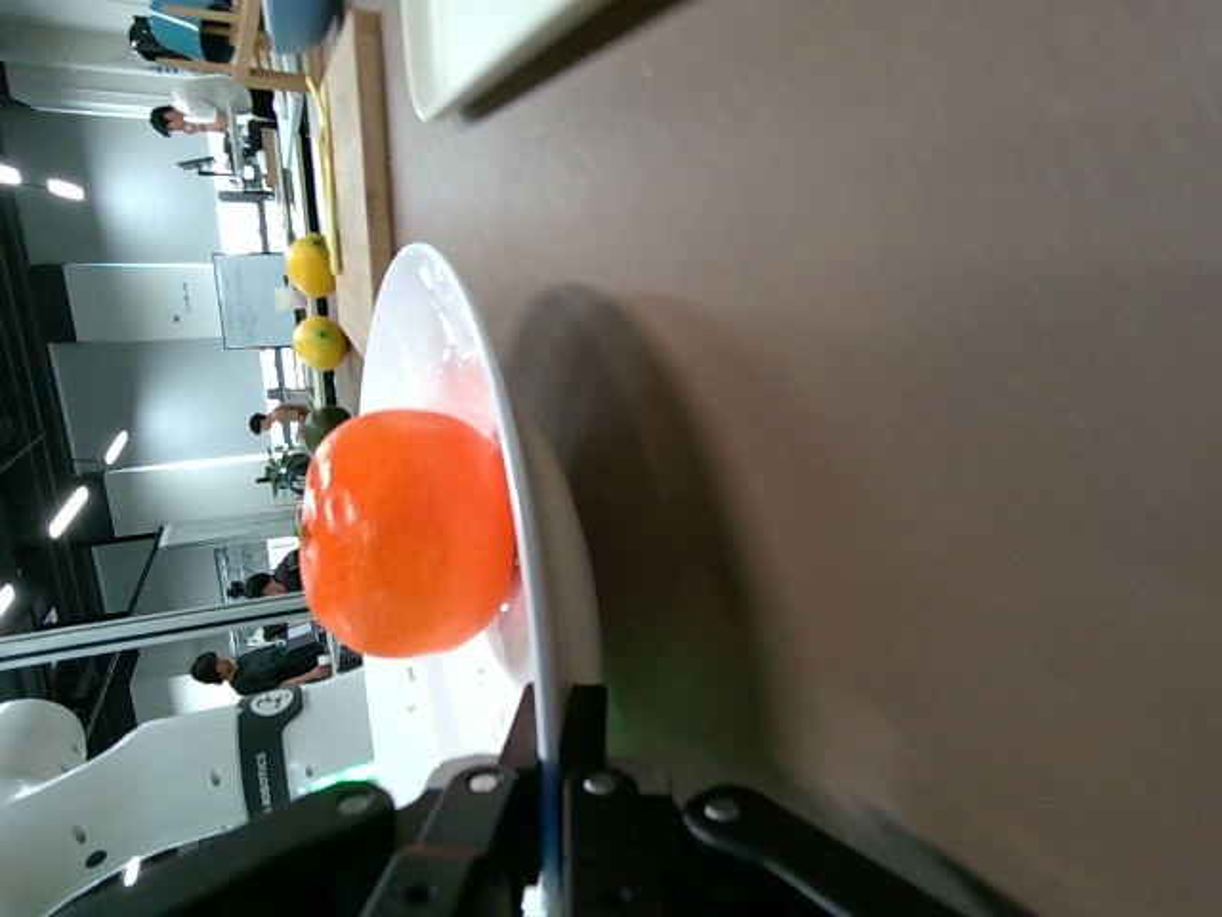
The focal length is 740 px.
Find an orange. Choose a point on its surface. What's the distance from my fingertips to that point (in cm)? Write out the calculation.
Where the fingertips would meet: pixel (567, 730), depth: about 16.4 cm
Orange: pixel (409, 549), depth: about 17.4 cm
Ahead = object depth - fingertip depth = 17.4 - 16.4 = 1.0 cm
Right of the fingertips: about -3.8 cm
Down from the fingertips: about -3.9 cm
Straight-line distance = sqrt(ahead^2 + right^2 + down^2) = sqrt(1.0^2 + (-3.8)^2 + (-3.9)^2) = 5.5 cm
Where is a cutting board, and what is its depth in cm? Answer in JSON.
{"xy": [354, 90], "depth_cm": 49.1}
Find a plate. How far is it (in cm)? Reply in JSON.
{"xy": [440, 707], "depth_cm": 27.0}
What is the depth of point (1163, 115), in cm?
6.8
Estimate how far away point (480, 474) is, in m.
0.188
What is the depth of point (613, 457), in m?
0.194
